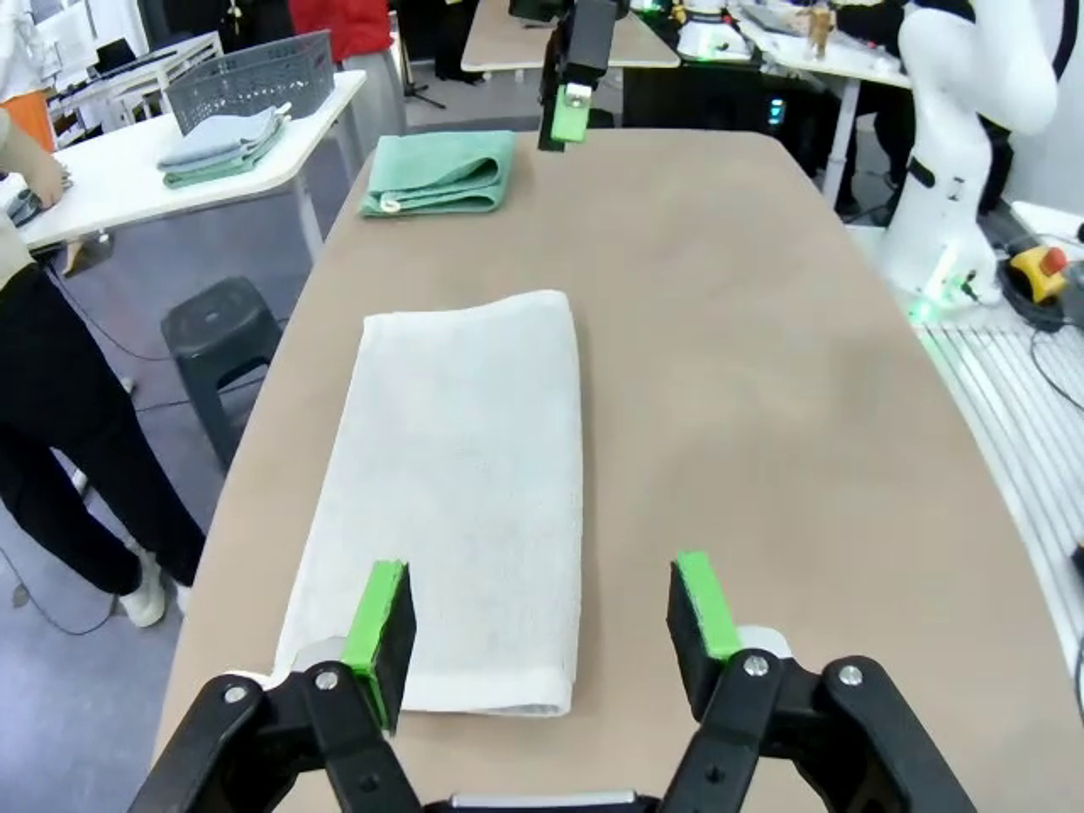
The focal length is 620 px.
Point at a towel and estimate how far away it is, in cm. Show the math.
Location: (449, 485)
Opposite edges: (320, 490), (581, 507)
Size in pixels = √((581 - 320)² + (507 - 490)²) = 262 px
Actual size ≈ 18.4 cm
Distance from the camera = focal length · actual size / size in pixels = 620 · 18.4 / 262 = 43.5 cm
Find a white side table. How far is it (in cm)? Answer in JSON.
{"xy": [104, 171], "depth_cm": 97.3}
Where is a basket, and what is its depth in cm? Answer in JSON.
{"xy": [256, 80], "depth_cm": 90.7}
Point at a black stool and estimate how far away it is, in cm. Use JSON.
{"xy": [222, 331], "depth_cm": 130.4}
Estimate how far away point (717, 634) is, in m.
0.112
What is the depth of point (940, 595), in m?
0.334
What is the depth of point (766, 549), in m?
0.371
